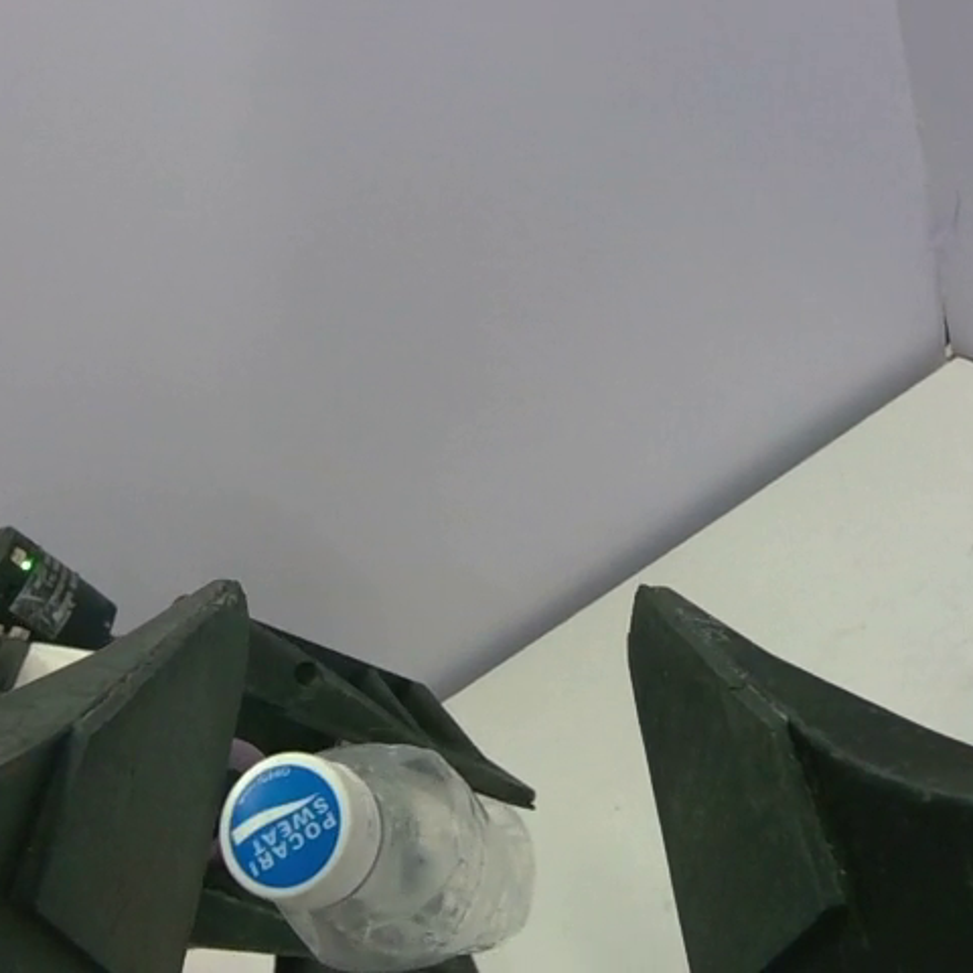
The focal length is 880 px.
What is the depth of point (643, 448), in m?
0.804
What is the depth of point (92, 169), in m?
0.545
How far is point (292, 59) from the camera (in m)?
0.560
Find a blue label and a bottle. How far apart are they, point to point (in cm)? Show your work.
Blue label: pixel (284, 826), depth ≈ 18.8 cm
Bottle: pixel (386, 856), depth ≈ 21.1 cm
Difference across the image ≈ 2.6 cm
Depth difference = 21.1 − 18.8 = 2.3 cm
Distance = √(difference across the image² + depth difference²) = √(2.6² + 2.3²) = 3.5 cm
